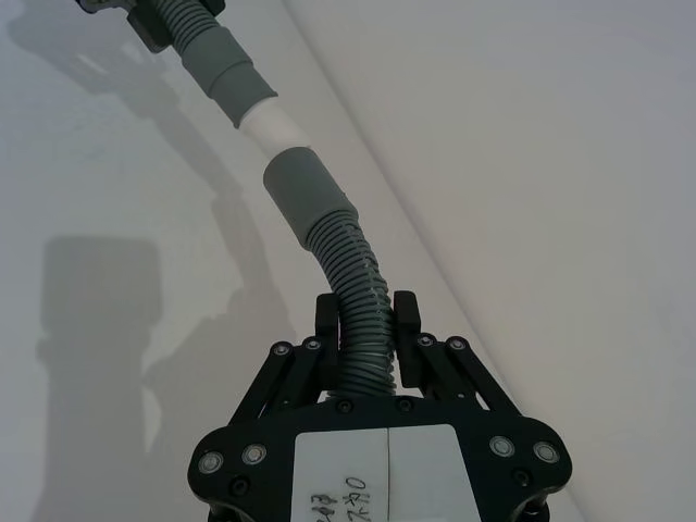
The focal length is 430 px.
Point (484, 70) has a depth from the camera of 0.378 m.
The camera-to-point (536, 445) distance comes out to 0.103 m.
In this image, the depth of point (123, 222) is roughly 0.218 m.
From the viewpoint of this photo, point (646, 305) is 0.342 m away.
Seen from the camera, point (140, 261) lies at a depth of 0.215 m.
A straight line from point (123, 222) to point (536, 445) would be 0.208 m long.
